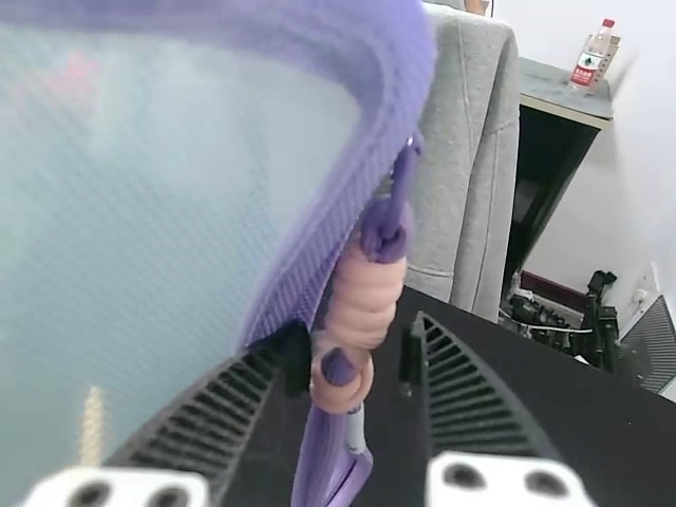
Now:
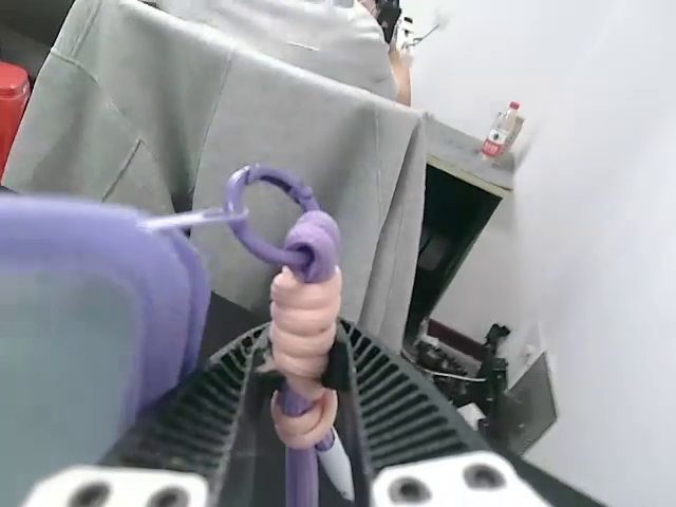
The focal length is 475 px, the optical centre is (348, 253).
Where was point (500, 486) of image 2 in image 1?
on the gripper
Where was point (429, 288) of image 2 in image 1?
[519, 239]
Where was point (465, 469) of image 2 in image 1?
on the gripper
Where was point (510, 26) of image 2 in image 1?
out of view
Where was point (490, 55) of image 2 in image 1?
out of view
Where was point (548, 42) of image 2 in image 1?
out of view
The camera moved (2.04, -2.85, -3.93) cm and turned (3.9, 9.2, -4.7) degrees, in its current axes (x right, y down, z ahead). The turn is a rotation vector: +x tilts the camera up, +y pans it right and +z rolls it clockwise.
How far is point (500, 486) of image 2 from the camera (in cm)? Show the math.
Match in image 1: it moves with the camera, so can't triangulate
Depth by eye: about 7.8 cm
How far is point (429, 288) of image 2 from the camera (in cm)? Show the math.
Match in image 1: (519, 239)
Lens distortion: small
With the camera's turn undone = (519, 239) rotated by (-3.9, -9.2, 4.7) degrees = (436, 282)
Shift in x = 436 - 429 = 7 px, too small to triangulate
Depth by eye: about 192.3 cm
